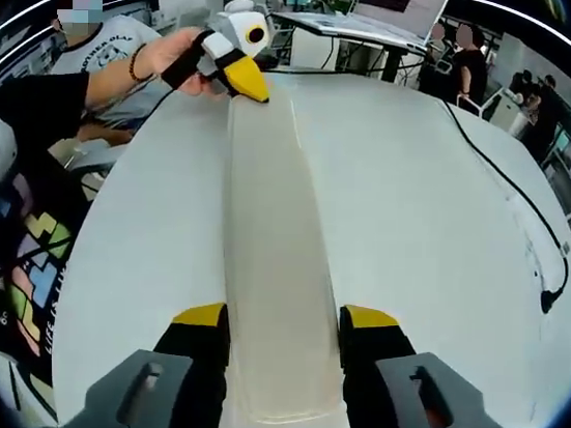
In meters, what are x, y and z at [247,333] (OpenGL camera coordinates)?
(-0.019, -0.059, -0.096)

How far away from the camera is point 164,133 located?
0.778 feet

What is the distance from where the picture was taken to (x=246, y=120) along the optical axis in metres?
0.16

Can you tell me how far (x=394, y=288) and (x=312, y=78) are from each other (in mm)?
383

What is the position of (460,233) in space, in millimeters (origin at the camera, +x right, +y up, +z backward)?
(186, -23, -177)

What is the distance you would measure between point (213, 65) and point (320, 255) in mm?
200

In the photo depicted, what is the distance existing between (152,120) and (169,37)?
12.6cm

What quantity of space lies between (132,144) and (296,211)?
0.805 feet

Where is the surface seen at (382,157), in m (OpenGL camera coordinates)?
(0.114, 0.066, -0.231)

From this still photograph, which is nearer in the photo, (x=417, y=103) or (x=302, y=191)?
(x=302, y=191)

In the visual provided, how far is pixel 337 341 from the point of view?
97mm

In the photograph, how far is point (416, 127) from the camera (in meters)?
0.29

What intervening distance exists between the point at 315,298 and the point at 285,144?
104 mm

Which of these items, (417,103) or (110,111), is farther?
(110,111)

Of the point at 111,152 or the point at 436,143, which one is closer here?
the point at 436,143

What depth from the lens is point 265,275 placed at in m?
0.11

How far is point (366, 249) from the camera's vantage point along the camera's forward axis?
0.538 feet

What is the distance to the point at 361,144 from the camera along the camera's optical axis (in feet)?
0.79

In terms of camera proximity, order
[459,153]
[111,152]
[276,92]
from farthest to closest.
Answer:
1. [111,152]
2. [459,153]
3. [276,92]

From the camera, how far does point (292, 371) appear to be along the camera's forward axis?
0.282 ft

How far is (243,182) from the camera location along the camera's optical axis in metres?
0.14

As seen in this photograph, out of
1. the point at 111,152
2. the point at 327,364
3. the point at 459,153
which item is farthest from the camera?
the point at 111,152

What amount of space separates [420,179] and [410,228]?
7.7cm
